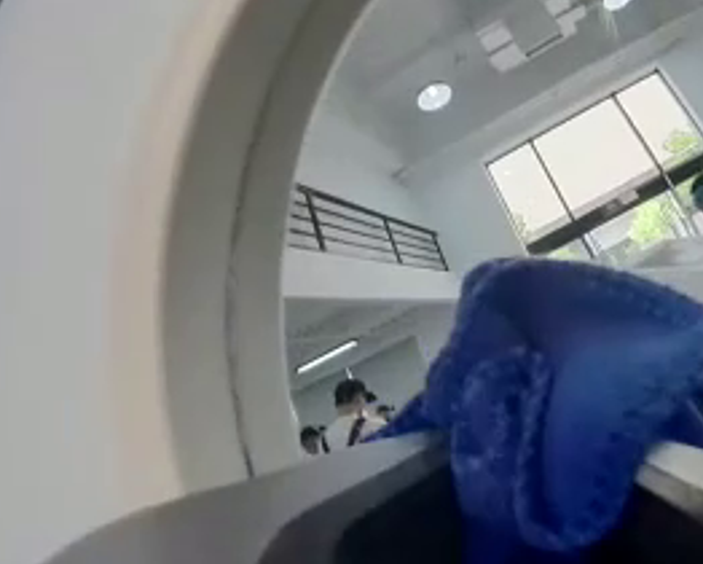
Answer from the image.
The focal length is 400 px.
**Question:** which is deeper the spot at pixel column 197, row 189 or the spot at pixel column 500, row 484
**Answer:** spot at pixel column 197, row 189

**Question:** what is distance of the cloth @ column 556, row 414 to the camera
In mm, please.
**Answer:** 81

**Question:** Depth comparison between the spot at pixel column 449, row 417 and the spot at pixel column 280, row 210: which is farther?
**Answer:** spot at pixel column 280, row 210

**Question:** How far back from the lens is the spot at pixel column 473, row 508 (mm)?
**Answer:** 87

